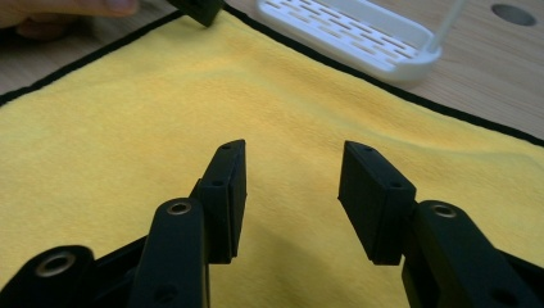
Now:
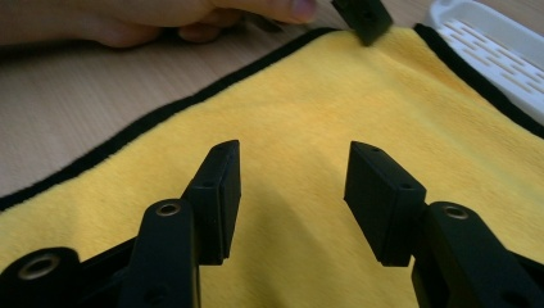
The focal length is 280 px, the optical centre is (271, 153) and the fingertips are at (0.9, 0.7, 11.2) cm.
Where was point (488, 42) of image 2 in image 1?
[312, 4]
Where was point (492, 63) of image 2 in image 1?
[312, 19]
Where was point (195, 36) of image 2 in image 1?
[36, 34]
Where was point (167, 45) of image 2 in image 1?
[11, 47]
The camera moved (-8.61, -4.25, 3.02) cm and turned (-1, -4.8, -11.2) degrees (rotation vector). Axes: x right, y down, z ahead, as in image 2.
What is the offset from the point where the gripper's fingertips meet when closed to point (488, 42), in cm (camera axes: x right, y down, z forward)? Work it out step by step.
Same point in image 1: (312, 4)
Lens distortion: small
Without the rotation = (312, 4) rotated by (1, 4.8, 11.2) degrees = (366, 8)
Shift in x = 366 - 488 = -122 px
Pixels from centre = 366 - 271 = 95 px
Depth = (focal length × move right - pixels from centre × move ahead) / shift = (280 × (-8.61) - 95 × 3.02) / (-122) = (-2410.8 - 286.9) / (-122) = -2697.7 / (-122) = 22.1 cm
Right of the camera ≈ 17.3 cm
Down from the camera ≈ -8.8 cm
From the fingertips = (right, down, depth) - fingertips = (17.3, -8.8, 22.1) - (0.9, 0.7, 11.2) = (16.4, -9.5, 10.9) cm
If I closed now, would that point be between the fingertips? no
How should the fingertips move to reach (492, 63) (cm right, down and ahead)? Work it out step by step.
Same point in image 1: (312, 19)
Lens distortion: small
Without the rotation = (312, 19) rotated by (1, 4.8, 11.2) degrees = (363, 23)
Shift in x = 363 - 492 = -129 px
Pixels from centre = 363 - 271 = 92 px
Depth = (focal length × move right - pixels from centre × move ahead) / shift = (280 × (-8.61) - 92 × 3.02) / (-129) = (-2410.8 - 277.84) / (-129) = -2688.64 / (-129) = 20.8 cm
Right of the camera ≈ 16.6 cm
Down from the camera ≈ -6.8 cm
From the fingertips = (right, down, depth) - fingertips = (16.6, -6.8, 20.8) - (0.9, 0.7, 11.2) = (15.7, -7.5, 9.6) cm
If I closed now, would that point be between the fingertips? no
